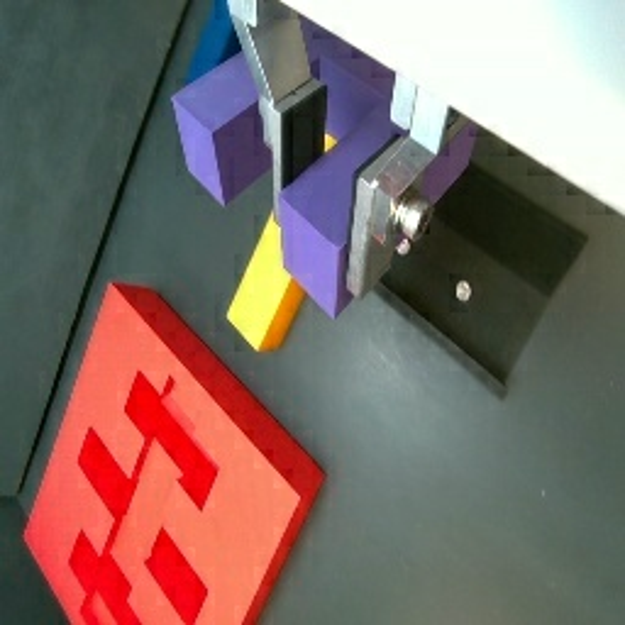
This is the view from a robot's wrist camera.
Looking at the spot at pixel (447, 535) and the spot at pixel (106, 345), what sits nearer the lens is the spot at pixel (447, 535).
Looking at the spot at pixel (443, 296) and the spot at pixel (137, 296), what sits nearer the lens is the spot at pixel (443, 296).
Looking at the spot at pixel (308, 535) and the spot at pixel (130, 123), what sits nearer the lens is the spot at pixel (308, 535).
